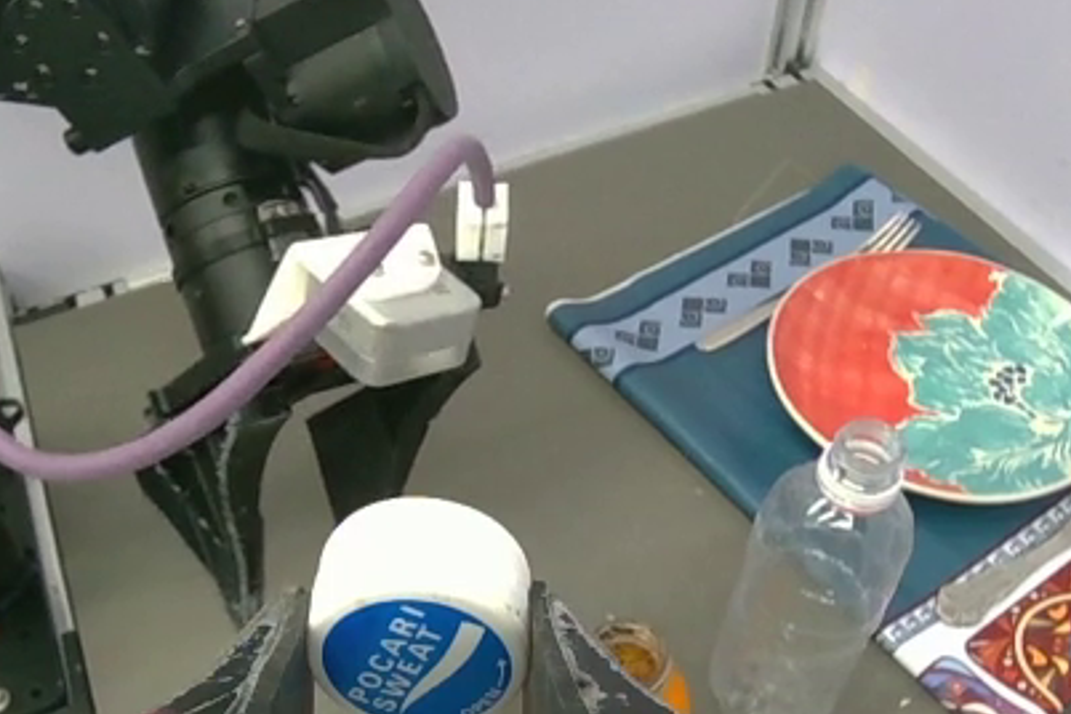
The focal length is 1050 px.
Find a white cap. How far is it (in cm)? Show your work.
Pixel: (416, 603)
Edge pixels: (310, 608), (525, 616)
Apparent size = √((525 - 310)² + (616 - 608)²) = 215 px
Physical size ≈ 2.7 cm
Distance from the camera = focal length · physical size / apparent size = 1050 · 2.7 / 215 = 13.2 cm
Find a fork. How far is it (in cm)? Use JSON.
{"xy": [904, 225], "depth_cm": 77.3}
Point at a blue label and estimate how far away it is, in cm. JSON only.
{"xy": [411, 662], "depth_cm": 13.4}
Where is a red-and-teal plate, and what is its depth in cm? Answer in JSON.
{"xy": [1003, 390], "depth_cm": 66.2}
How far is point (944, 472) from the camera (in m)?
0.62
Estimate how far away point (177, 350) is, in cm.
75.1
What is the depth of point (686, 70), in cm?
94.4
